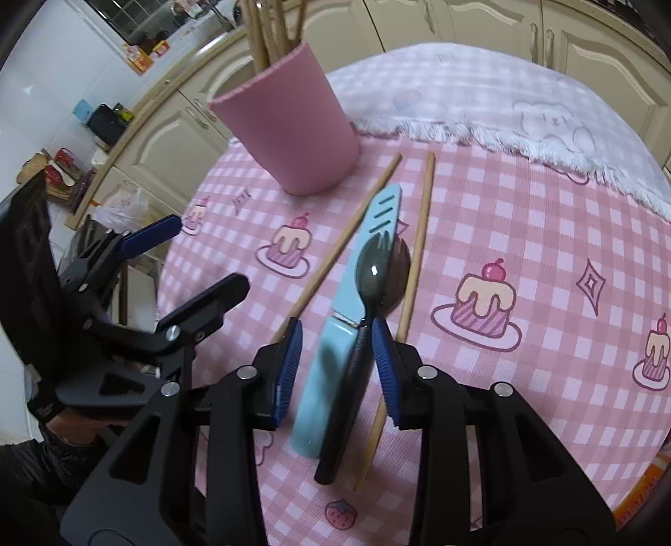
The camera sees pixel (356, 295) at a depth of 153 mm.
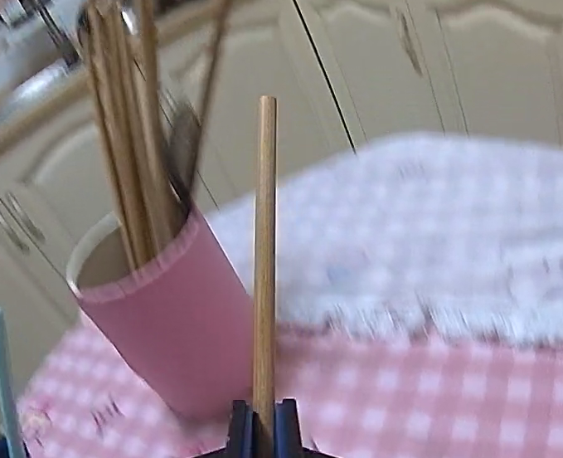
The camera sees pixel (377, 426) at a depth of 244 mm.
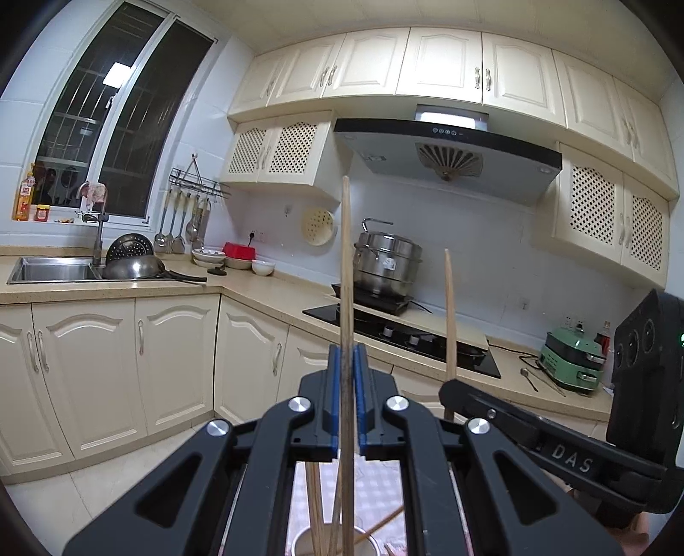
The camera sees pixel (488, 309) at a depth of 1174 mm.
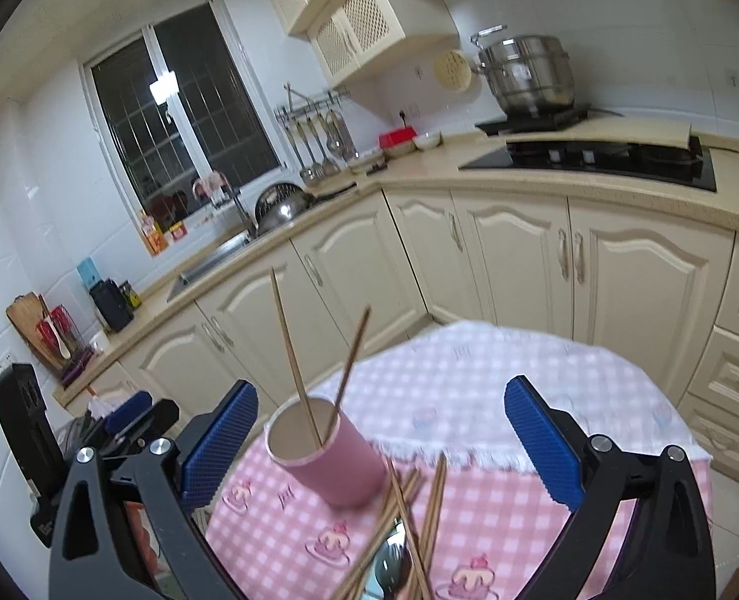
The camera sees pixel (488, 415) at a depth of 304 mm.
